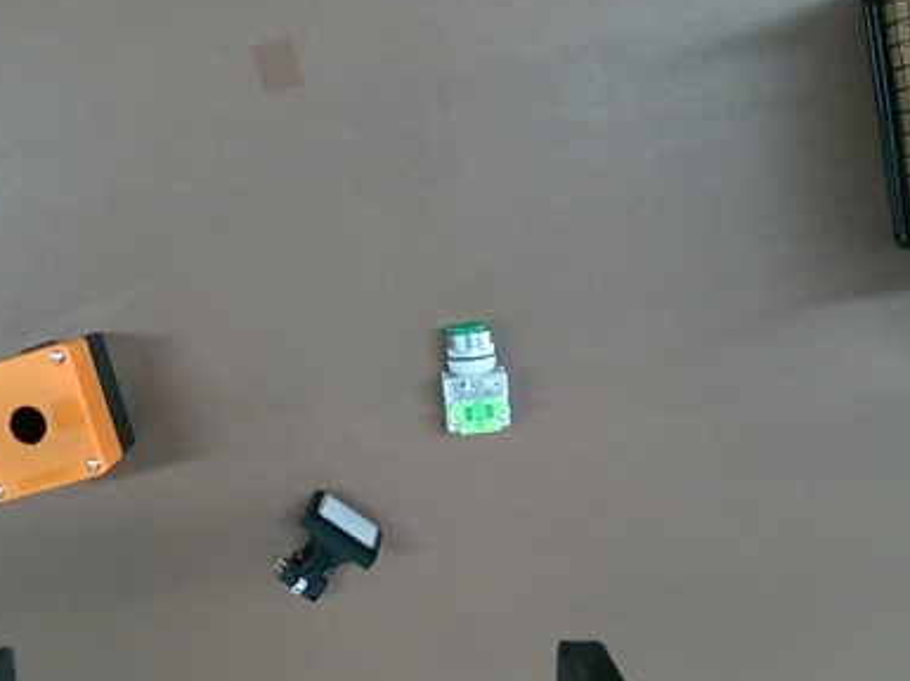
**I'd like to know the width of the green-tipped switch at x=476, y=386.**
3.7 centimeters

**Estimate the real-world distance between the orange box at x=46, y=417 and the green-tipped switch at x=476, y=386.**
24.5 centimeters

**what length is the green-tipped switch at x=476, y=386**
6.5 centimeters

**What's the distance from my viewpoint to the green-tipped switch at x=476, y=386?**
53.6 centimeters

